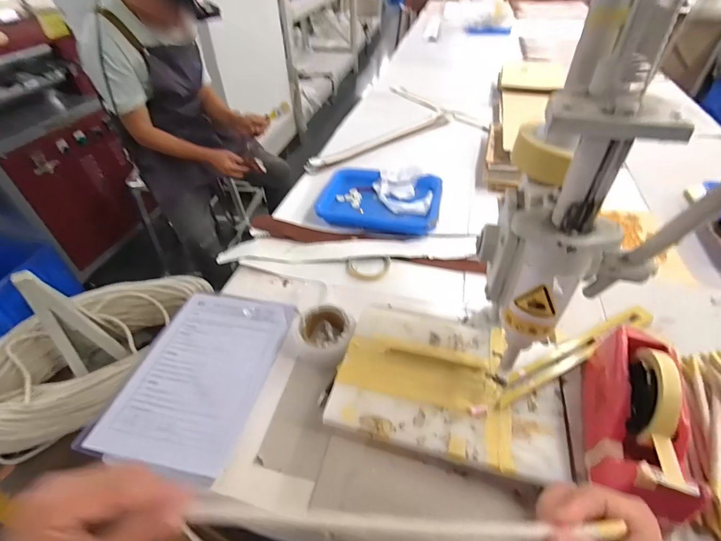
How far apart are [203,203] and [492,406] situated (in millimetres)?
1141

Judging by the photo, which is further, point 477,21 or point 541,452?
point 477,21

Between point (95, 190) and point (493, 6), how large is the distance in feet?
6.965

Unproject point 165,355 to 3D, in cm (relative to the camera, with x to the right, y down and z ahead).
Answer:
(-32.0, 14.0, 59.9)

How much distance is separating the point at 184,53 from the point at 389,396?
127.9cm

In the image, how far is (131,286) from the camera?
0.918m

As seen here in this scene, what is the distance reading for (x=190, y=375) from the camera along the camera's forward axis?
0.585 metres

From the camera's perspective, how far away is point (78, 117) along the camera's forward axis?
1.377 m

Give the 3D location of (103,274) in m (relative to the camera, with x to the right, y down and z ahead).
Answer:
(-1.088, 0.017, 1.549)

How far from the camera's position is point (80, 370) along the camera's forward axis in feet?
2.782

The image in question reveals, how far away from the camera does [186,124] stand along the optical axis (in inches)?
48.95

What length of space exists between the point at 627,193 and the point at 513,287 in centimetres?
83.6

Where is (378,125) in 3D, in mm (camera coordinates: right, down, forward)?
(61, -479, 1207)

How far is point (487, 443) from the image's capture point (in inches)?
17.43

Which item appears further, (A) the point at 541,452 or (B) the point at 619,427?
(A) the point at 541,452

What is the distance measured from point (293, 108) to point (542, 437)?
7.650 feet

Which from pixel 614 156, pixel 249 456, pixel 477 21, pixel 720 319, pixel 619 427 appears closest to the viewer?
pixel 614 156

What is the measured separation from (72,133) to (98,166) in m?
0.168

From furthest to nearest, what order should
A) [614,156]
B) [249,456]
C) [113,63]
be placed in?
1. [113,63]
2. [249,456]
3. [614,156]

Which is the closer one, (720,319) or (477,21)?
(720,319)

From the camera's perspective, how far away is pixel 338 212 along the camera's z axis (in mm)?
853

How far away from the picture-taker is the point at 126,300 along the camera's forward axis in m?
0.906

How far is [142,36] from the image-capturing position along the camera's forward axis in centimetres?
108.1
